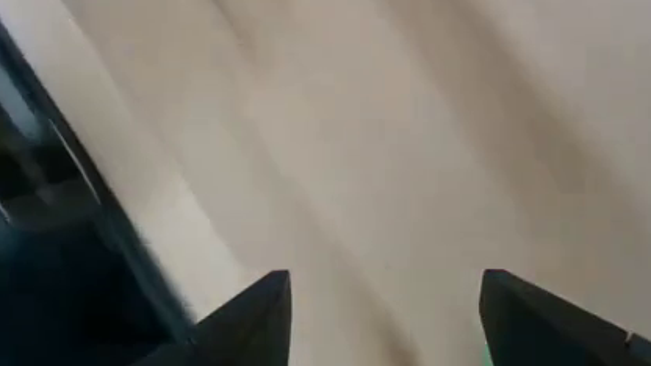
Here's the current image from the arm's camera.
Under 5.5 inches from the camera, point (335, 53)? No.
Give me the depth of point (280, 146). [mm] 210 millimetres.
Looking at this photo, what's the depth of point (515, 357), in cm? 8.7 centimetres.
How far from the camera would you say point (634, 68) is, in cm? 14.1 centimetres.
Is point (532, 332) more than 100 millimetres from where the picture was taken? No.
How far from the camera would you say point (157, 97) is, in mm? 247 millimetres.
